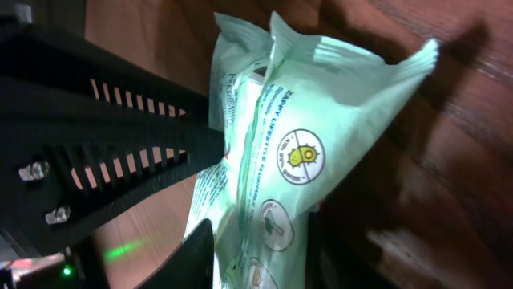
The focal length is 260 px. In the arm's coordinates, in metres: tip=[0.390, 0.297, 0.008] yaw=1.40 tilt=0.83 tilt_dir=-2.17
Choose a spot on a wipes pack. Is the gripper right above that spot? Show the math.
Wipes pack: at (329, 101)
Spot straight below the gripper: (253, 238)
Offset right in the image ~ 0.029 m
Offset up in the image ~ 0.049 m
Image right, in the arm's axes = (cos(yaw), sin(yaw)) = (cos(1.40), sin(1.40)) = (0.170, 0.985)
Image up, in the arm's axes = (-sin(yaw), cos(yaw)) = (-0.985, 0.170)
Move = offset right * image right + offset up * image up = 0.029 * (0.170, 0.985) + 0.049 * (-0.985, 0.170) = (-0.043, 0.037) m
New position = tip + move = (0.390, 0.297) + (-0.043, 0.037) = (0.347, 0.334) m
Length of the move = sqrt((-0.043)**2 + 0.037**2) = 0.057 m
Lined up (within 0.02 m)? 0.057 >= 0.02, so no
